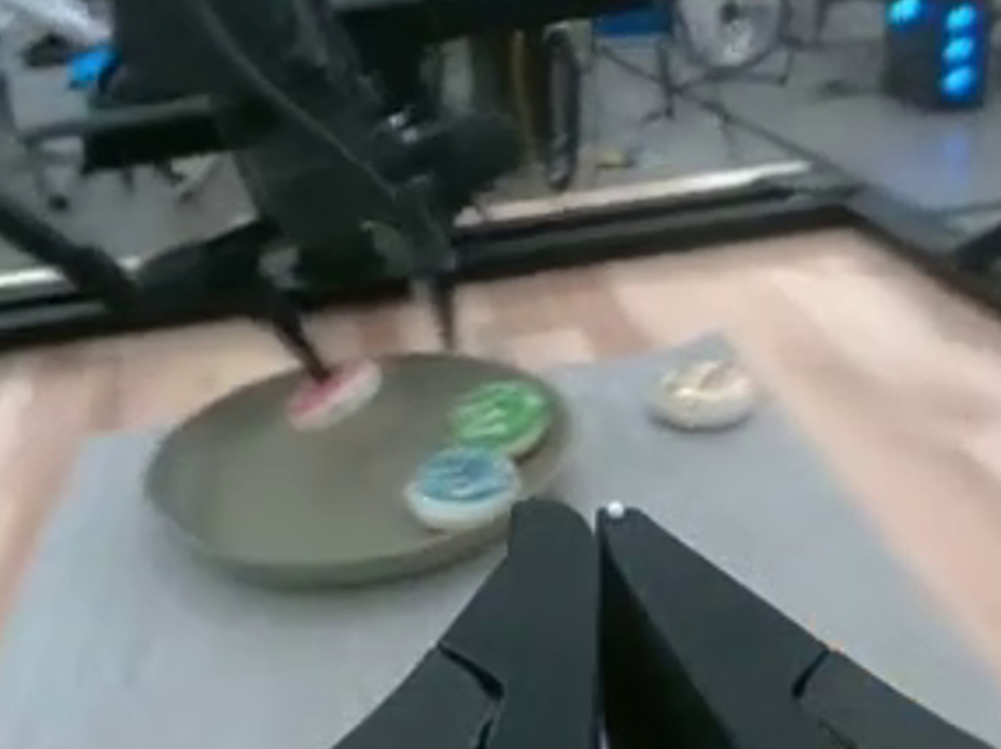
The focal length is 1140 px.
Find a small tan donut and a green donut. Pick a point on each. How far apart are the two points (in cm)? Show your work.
Small tan donut: pixel (708, 397), depth ~ 55.7 cm
Green donut: pixel (498, 421), depth ~ 54.1 cm
Offset across the image ~ 10.4 cm
Depth offset = 55.7 - 54.1 = 1.6 cm
Distance = sqrt(offset across the image**2 + depth offset**2) = sqrt(10.4**2 + 1.6**2) = 10.5 cm
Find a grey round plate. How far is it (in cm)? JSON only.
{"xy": [281, 498], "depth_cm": 52.7}
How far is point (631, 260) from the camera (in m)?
0.793
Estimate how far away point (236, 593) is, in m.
0.469
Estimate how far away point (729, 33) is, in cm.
458.8
